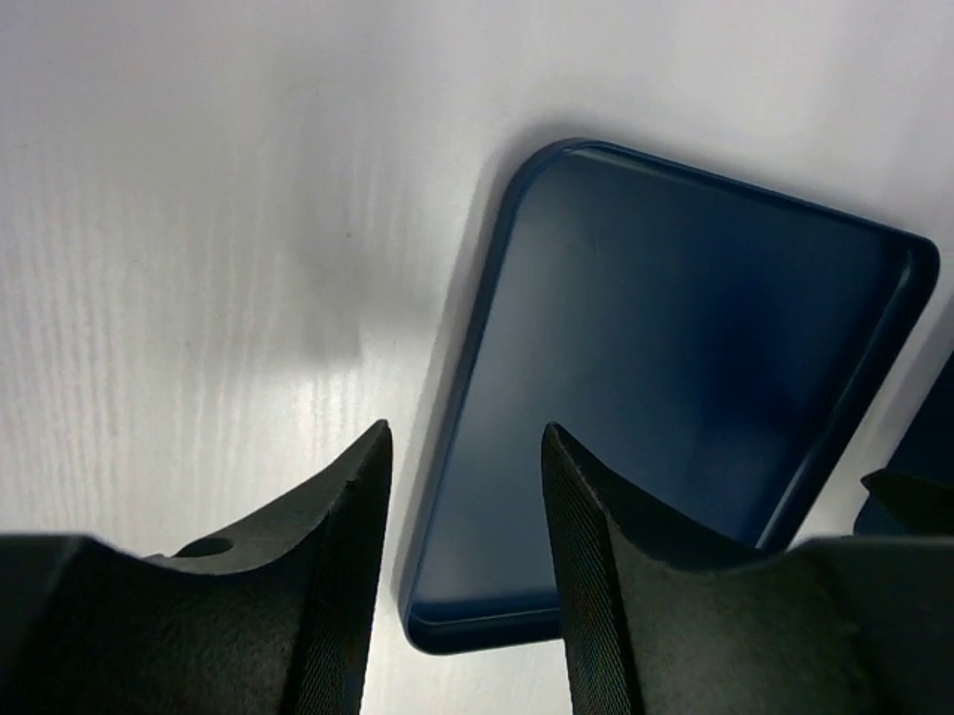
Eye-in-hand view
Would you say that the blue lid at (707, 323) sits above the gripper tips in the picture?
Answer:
yes
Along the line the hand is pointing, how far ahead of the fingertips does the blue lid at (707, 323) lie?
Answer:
64 millimetres
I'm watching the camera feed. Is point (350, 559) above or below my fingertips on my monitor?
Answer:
below
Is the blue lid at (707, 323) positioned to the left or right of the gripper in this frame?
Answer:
right
